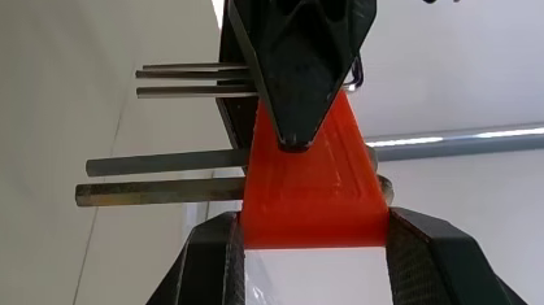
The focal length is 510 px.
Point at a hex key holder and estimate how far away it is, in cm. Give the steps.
Position in the image: (310, 190)
Edges: (247, 171), (373, 169)
Size in pixels = sqrt((373 - 247)^2 + (171 - 169)^2) = 126 px
Real size ≈ 2.4 cm
Distance from the camera = focal length * real size / size in pixels = 510 * 2.4 / 126 = 9.7 cm
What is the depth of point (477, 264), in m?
0.071
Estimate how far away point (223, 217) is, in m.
0.094
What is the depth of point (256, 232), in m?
0.095
